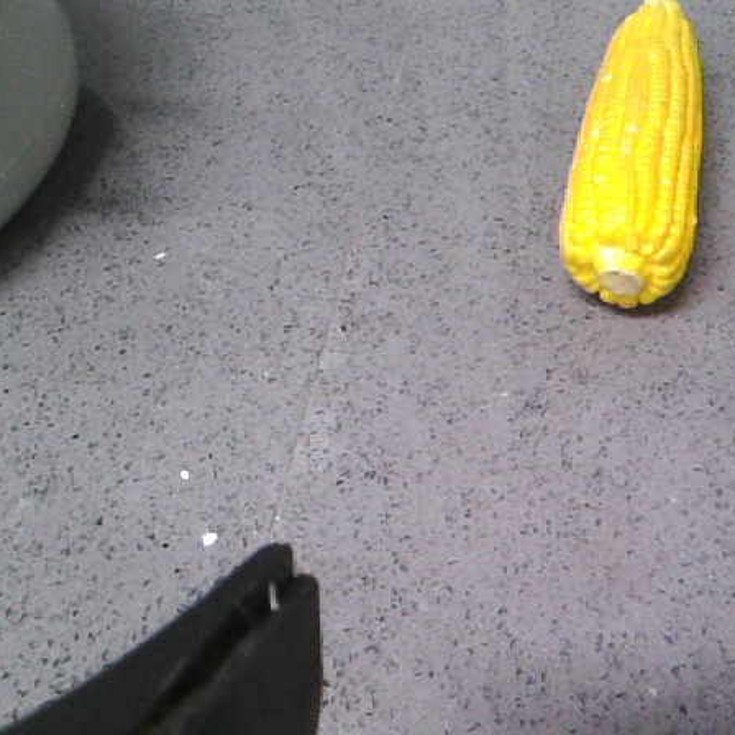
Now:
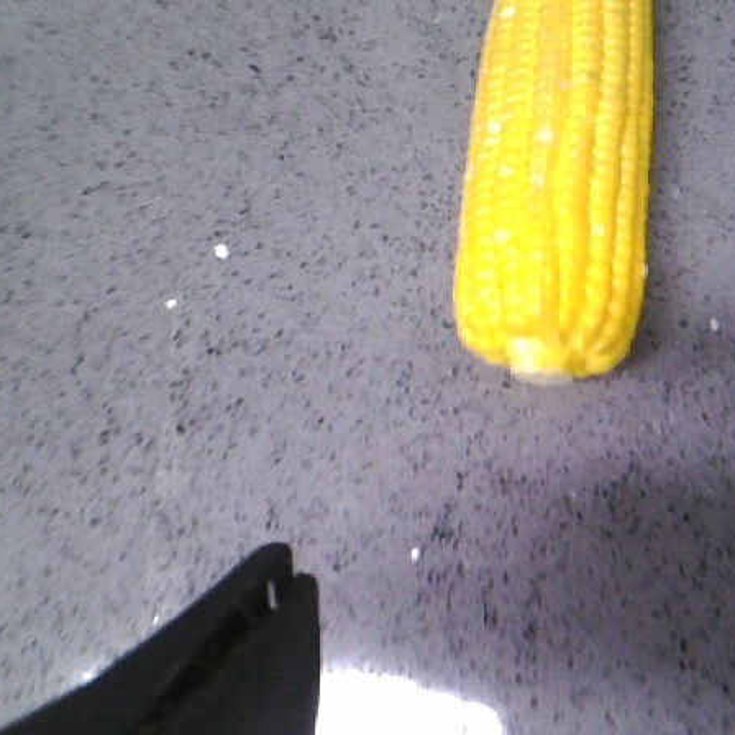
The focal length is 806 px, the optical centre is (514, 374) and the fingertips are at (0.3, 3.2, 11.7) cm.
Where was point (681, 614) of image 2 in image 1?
[717, 471]
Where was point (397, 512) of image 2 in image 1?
[499, 390]
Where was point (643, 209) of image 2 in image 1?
[695, 186]
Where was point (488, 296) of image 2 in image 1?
[586, 216]
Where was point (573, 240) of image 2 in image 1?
[648, 183]
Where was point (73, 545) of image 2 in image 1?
[252, 393]
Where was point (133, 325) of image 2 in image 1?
[319, 264]
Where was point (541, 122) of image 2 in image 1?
[628, 123]
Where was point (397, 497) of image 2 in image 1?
[500, 381]
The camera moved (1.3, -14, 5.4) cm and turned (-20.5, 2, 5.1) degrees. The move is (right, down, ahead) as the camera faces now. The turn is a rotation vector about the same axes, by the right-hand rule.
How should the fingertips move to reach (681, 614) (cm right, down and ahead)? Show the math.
Same point in image 1: (717, 471)
Lens distortion: small
Corrected for the turn = (717, 471) rotated by (20.5, -2, -5.1) degrees = (687, 161)
Disparity in y = 161 - 614 = -453 px
Pixels from centre = 161 - 374 = -213 px
Depth = (focal length · move down - pixels from centre · move ahead) / disparity = (806 · (-14) - (-213) · 5.4) / (-453) = (-11284 - (-1150.2)) / (-453) = -10133.8 / (-453) = 22.4 cm
Right of the camera = (x - centre x) · depth / focal length = (681 - 514) · 22.4 / 806 = 4.6 cm
Down from the camera = (y - centre y) · depth / focal length = (614 - 374) · 22.4 / 806 = 6.7 cm
From the fingertips = (right, down, depth) - fingertips = (4.6, 6.7, 22.4) - (0.3, 3.2, 11.7) = (4.3, 3.5, 10.7) cm
Would the fingertips close on that exact spot? no
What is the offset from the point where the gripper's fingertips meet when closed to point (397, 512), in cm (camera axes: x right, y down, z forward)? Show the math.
Same point in image 1: (499, 390)
Lens distortion: small
Corrected for the turn = (499, 390) rotated by (20.5, -2, -5.1) degrees = (457, 94)
Disparity in y = 94 - 512 = -418 px
Pixels from centre = 94 - 374 = -280 px
Depth = (focal length · move down - pixels from centre · move ahead) / disparity = (806 · (-14) - (-280) · 5.4) / (-418) = (-11284 - (-1512)) / (-418) = -9772 / (-418) = 23.4 cm
Right of the camera = (x - centre x) · depth / focal length = (397 - 514) · 23.4 / 806 = -3.4 cm
Down from the camera = (y - centre y) · depth / focal length = (512 - 374) · 23.4 / 806 = 4.0 cm
From the fingertips = (right, down, depth) - fingertips = (-3.4, 4.0, 23.4) - (0.3, 3.2, 11.7) = (-3.7, 0.8, 11.7) cm
Would the fingertips close on that exact spot? no
